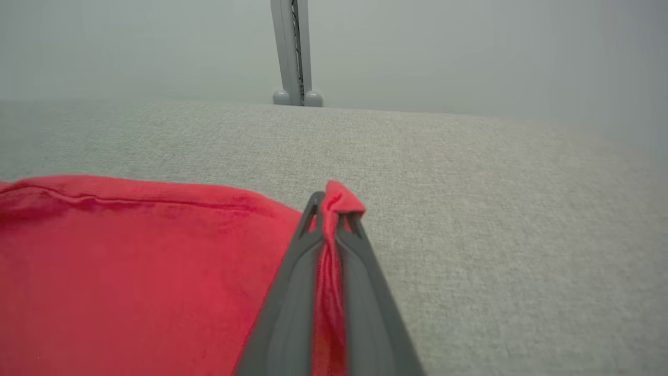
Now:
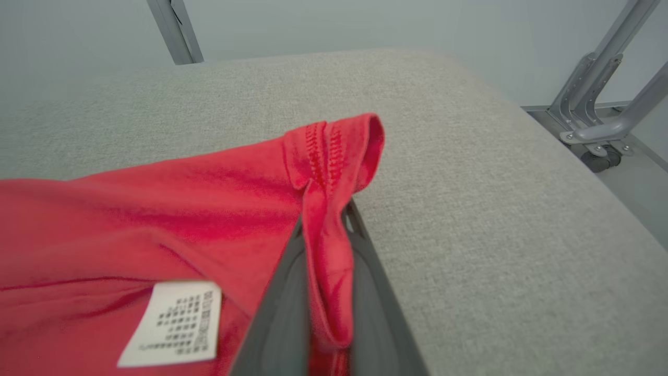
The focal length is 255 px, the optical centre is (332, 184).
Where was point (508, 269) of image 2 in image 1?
out of view
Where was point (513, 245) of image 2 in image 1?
out of view
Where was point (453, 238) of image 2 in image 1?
out of view
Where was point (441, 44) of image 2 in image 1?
[577, 109]
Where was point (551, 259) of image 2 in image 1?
out of view
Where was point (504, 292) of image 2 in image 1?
out of view
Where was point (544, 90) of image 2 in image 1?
out of view
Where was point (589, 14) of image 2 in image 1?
out of view
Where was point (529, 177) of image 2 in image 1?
out of view
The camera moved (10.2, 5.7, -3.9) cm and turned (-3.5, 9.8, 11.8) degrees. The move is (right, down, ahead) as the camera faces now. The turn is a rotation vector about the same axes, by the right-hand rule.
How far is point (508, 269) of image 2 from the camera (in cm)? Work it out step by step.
Same point in image 1: out of view, so can't triangulate
Depth by eye ≈ 12.8 cm
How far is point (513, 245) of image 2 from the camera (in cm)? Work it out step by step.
Same point in image 1: out of view, so can't triangulate
Depth by eye ≈ 13.6 cm
